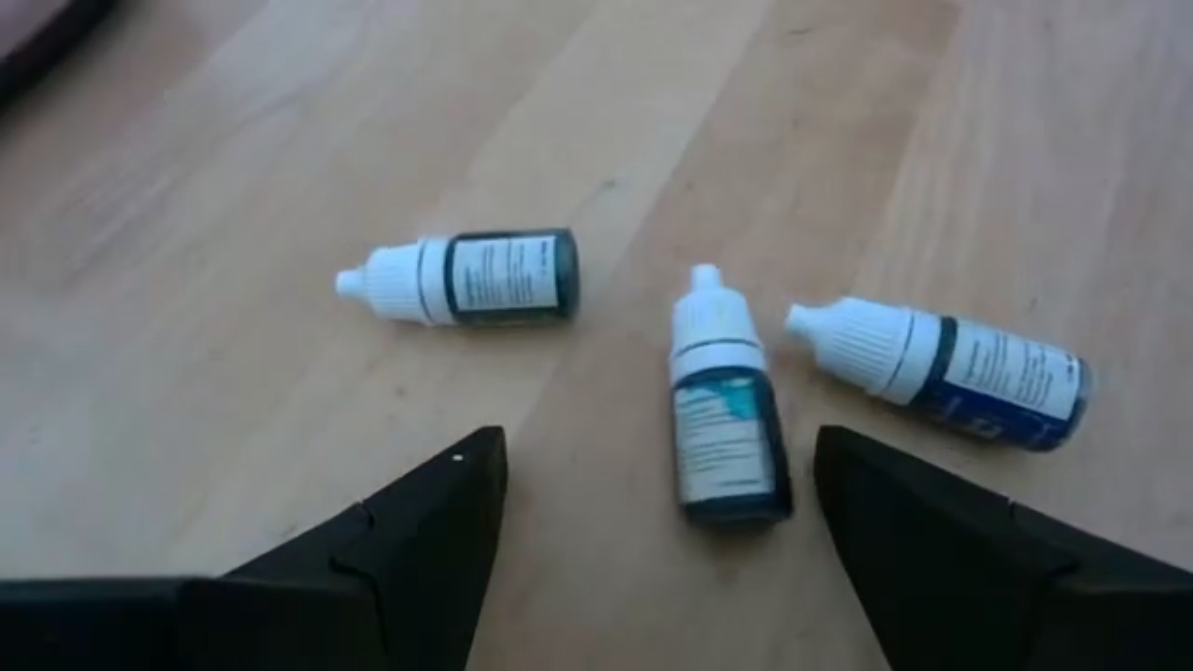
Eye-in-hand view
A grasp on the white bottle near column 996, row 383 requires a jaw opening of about 0.017 meters.
